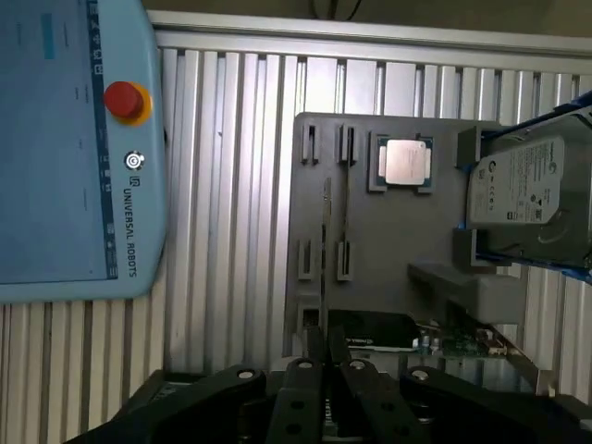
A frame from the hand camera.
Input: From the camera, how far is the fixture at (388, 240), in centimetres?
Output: 35.7
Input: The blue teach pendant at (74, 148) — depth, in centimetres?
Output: 32.2
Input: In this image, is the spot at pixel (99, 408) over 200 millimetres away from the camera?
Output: yes
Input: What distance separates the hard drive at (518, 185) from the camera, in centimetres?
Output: 27.8
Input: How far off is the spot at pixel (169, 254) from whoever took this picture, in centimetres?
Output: 36.0
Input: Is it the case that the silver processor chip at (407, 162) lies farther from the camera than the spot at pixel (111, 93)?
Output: yes
